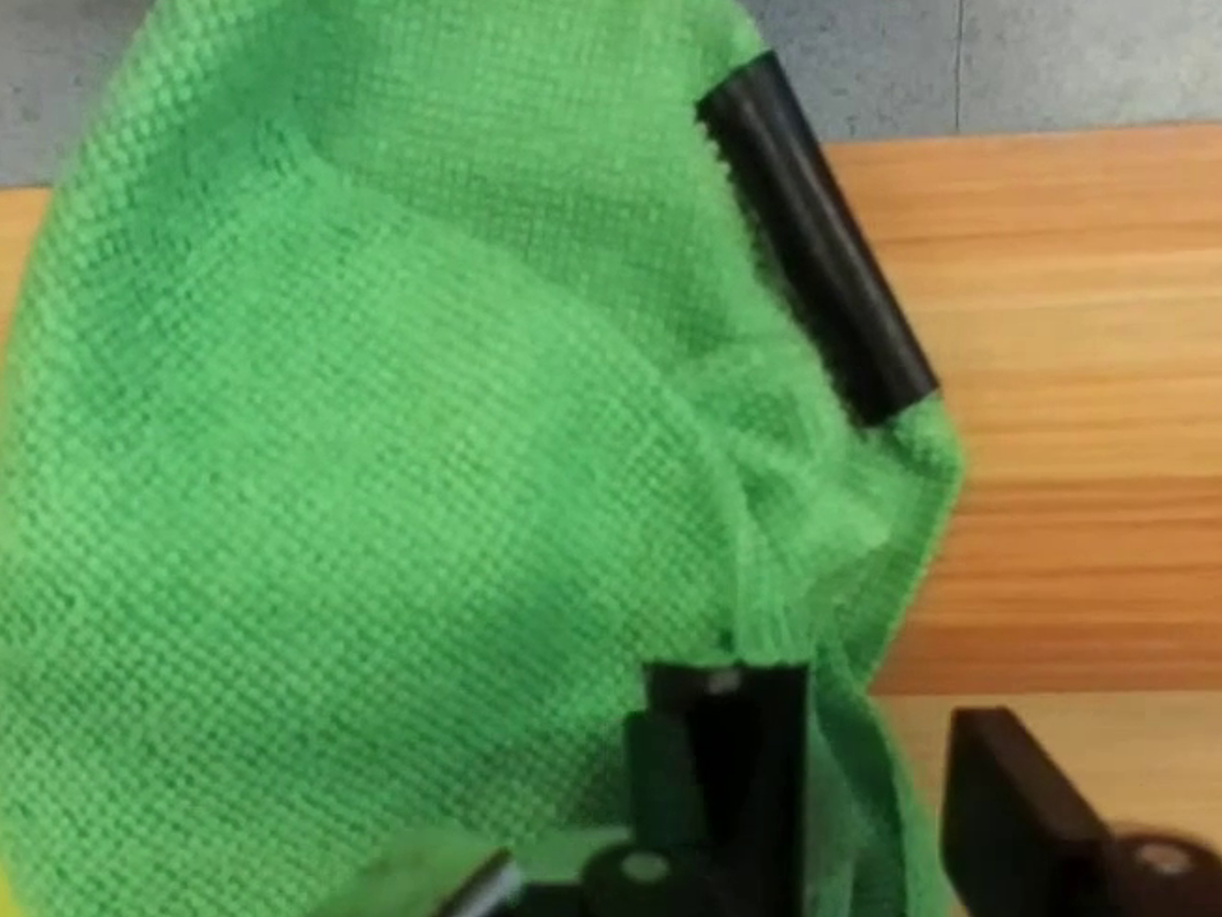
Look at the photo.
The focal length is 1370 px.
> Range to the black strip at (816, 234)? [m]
I'd estimate 0.172 meters.
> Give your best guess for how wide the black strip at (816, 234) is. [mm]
I'd put it at 11 millimeters.
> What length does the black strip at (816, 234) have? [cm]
4.8 centimeters or so.
